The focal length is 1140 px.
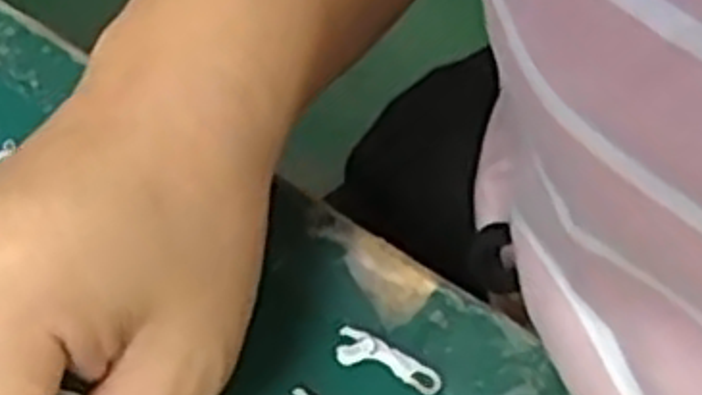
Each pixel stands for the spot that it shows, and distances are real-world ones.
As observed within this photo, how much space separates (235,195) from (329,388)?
7.1cm

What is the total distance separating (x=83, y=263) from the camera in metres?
0.22

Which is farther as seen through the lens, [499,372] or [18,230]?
[499,372]

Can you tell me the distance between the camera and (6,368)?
0.21 m

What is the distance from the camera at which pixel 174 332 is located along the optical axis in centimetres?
23.1

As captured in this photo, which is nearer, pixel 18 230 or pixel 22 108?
pixel 18 230

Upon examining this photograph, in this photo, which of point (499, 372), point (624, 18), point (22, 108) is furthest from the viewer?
point (22, 108)

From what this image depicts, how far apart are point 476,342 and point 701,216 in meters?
0.09

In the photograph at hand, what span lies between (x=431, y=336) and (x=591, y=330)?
0.04 metres

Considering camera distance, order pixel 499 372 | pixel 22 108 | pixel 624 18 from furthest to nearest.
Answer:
pixel 22 108 → pixel 499 372 → pixel 624 18

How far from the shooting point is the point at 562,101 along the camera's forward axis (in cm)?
23.4

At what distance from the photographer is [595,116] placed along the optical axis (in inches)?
8.95

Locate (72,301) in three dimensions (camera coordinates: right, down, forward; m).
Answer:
(-0.053, 0.020, 0.214)

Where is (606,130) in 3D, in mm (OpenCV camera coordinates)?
(50, -13, 227)

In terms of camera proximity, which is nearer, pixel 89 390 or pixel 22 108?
pixel 89 390

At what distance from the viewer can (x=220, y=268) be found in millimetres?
237

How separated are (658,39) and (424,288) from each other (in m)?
0.12

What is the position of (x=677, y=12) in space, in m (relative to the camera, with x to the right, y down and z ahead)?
(0.057, -0.032, 0.203)

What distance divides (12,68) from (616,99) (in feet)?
0.65

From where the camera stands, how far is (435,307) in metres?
0.30

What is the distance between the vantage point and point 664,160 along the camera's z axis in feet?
0.72

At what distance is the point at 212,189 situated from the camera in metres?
0.24

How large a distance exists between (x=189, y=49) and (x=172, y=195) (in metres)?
0.04
